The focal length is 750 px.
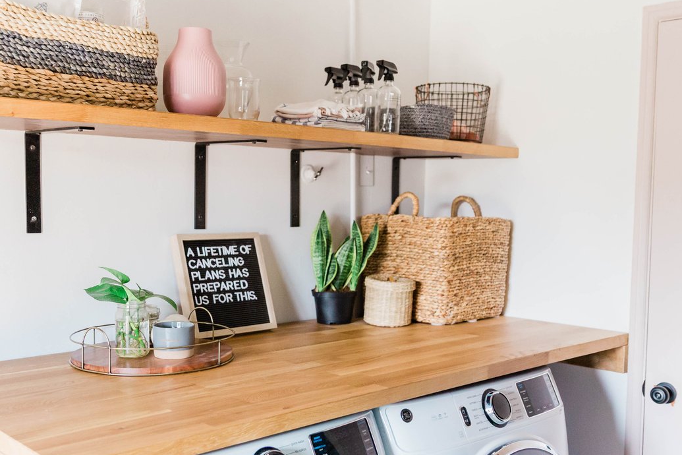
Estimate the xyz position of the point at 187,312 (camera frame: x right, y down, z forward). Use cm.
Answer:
(-41, 23, 197)

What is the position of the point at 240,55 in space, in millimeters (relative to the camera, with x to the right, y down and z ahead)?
(-254, -433, 1899)

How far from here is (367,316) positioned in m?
2.32

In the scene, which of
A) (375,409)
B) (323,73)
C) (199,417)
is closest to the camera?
(199,417)

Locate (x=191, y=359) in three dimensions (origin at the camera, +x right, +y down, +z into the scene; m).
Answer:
(-0.34, 0.30, 1.69)

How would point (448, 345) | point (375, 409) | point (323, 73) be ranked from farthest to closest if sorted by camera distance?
point (323, 73) > point (448, 345) > point (375, 409)

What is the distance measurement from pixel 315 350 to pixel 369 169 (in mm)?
850

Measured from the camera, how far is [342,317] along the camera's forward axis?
7.49 feet

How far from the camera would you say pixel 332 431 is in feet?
4.70

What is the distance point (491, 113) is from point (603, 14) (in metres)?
0.47

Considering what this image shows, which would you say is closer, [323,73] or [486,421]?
[486,421]

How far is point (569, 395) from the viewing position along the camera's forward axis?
2374 mm

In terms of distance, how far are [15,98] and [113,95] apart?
0.21m

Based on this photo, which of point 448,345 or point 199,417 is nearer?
point 199,417

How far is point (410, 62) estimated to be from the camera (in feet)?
8.77

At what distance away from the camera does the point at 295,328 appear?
221cm

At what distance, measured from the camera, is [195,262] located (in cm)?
201

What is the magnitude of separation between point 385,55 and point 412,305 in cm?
86

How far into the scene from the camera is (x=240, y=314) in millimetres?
2080

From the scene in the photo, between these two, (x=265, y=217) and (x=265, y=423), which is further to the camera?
(x=265, y=217)

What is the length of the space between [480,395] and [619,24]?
4.00 feet

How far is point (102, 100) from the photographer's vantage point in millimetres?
1522

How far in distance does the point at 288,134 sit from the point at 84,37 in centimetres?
54
